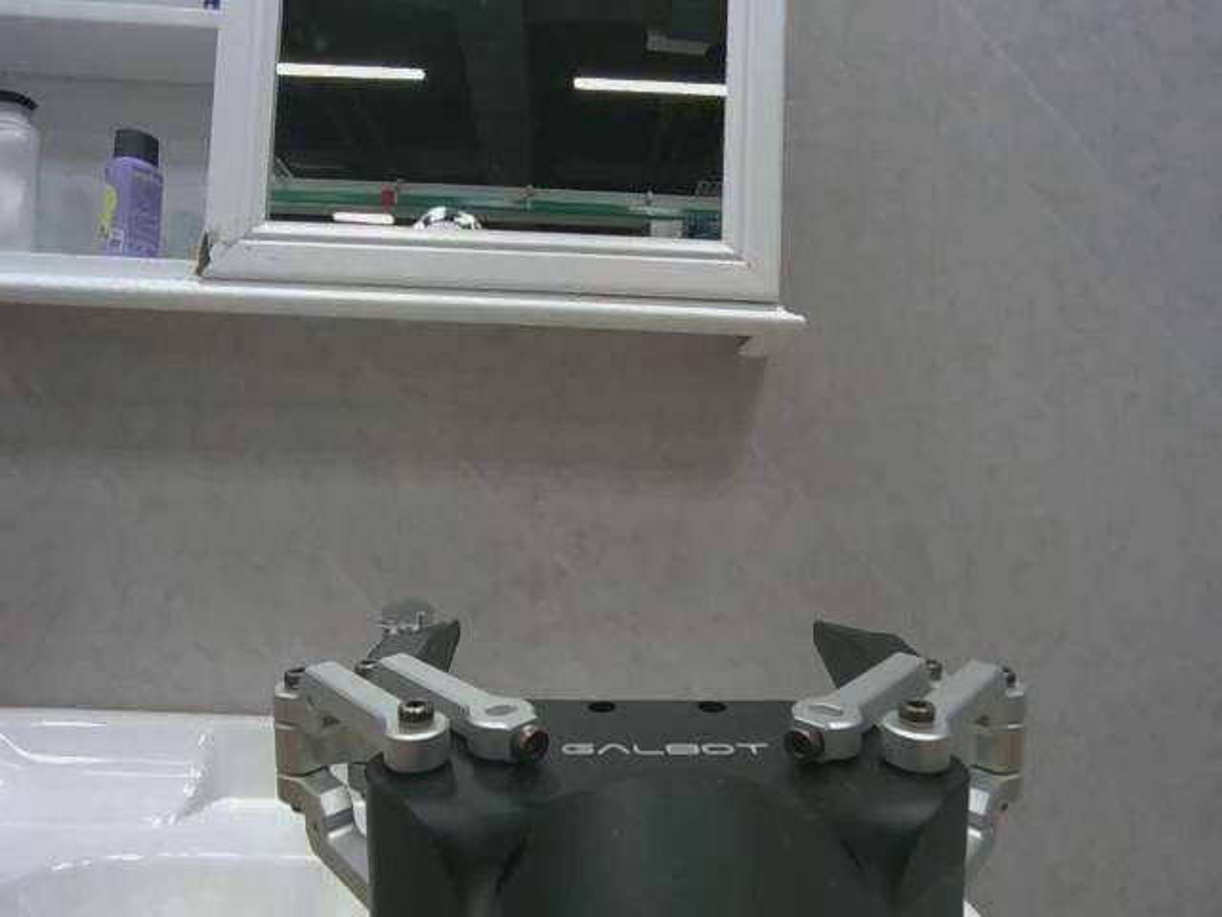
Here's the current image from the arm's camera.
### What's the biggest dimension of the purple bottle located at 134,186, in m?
About 0.113 meters.

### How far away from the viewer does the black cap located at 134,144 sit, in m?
About 0.651 meters.

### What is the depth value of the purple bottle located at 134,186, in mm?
About 645 millimeters.

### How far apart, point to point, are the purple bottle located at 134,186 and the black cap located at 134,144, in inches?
About 1.6 inches.

